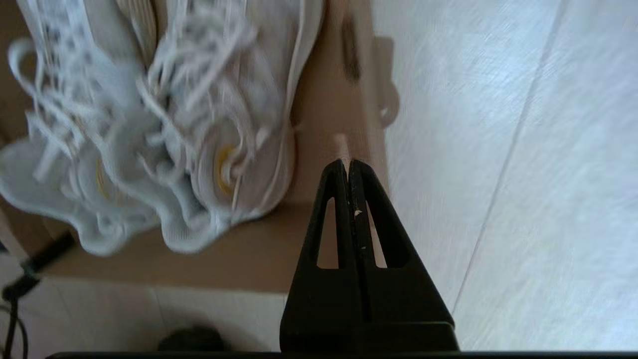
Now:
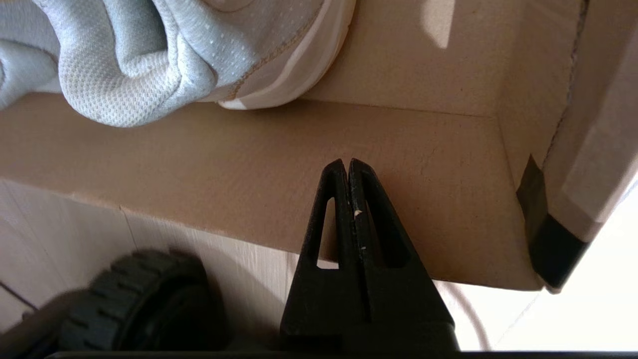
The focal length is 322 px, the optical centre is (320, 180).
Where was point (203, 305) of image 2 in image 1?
out of view
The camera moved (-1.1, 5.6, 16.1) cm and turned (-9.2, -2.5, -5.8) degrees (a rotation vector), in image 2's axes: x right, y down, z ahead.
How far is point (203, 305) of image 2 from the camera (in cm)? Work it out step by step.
Same point in image 1: out of view, so can't triangulate
Depth by eye ≈ 36.3 cm
